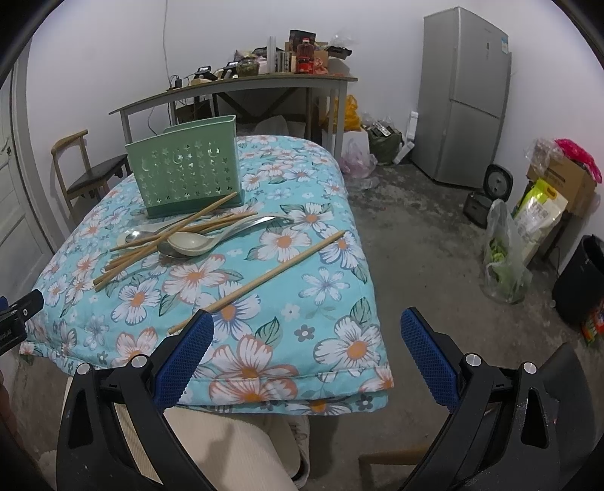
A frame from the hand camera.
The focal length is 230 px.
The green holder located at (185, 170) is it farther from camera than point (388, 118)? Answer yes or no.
no
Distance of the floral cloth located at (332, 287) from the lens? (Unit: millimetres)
278 millimetres
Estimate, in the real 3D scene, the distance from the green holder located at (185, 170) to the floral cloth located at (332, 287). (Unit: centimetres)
28.5 centimetres
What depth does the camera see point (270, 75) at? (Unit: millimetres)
713 millimetres
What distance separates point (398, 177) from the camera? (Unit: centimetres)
204.7 centimetres
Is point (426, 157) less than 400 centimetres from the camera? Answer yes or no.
yes
